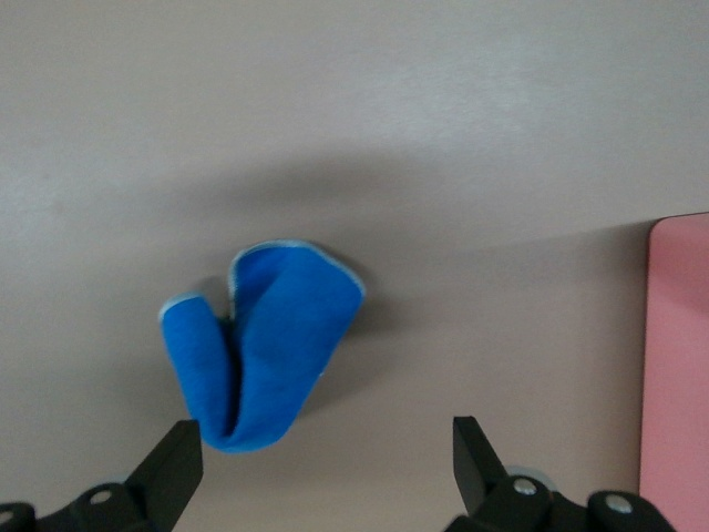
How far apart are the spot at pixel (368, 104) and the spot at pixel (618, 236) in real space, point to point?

about 19.5 centimeters

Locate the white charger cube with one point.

not in view

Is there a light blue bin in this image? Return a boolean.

false

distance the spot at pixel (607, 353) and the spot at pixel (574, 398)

about 4.4 centimeters

